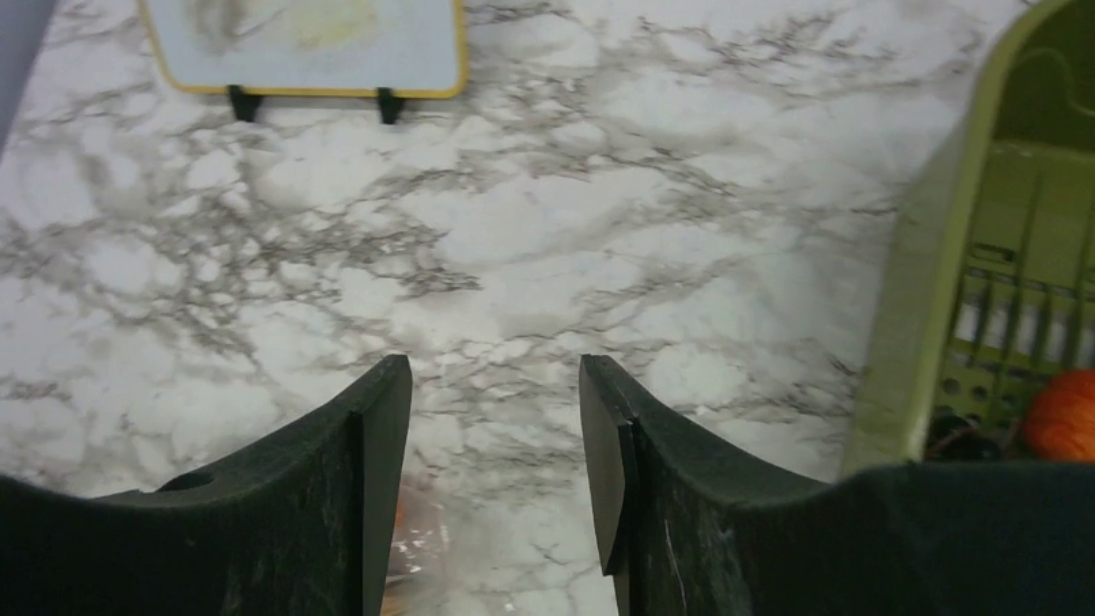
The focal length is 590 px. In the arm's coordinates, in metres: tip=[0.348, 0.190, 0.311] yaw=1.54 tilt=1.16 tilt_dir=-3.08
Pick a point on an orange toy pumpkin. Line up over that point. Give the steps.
Orange toy pumpkin: pixel (1060, 415)
Spot straight below the gripper: (598, 425)
Error right in the picture ≈ 0.254 m
Error up in the picture ≈ -0.003 m
Picture right, in the arm's axes = (cos(yaw), sin(yaw)) = (cos(1.54), sin(1.54)) = (0.031, 1.000)
Picture up, in the arm's axes = (-sin(yaw), cos(yaw)) = (-1.000, 0.031)
Move = error right × picture right + error up × picture up = 0.254 × (0.031, 1.000) + (-0.003) × (-1.000, 0.031) = (0.011, 0.254) m
Target = tip + move = (0.348, 0.190) + (0.011, 0.254) = (0.359, 0.444) m
Distance to move = √(0.011² + 0.254²) = 0.254 m
Lined up to begin with (within 0.02 m)? 0.254 ≥ 0.02, so no
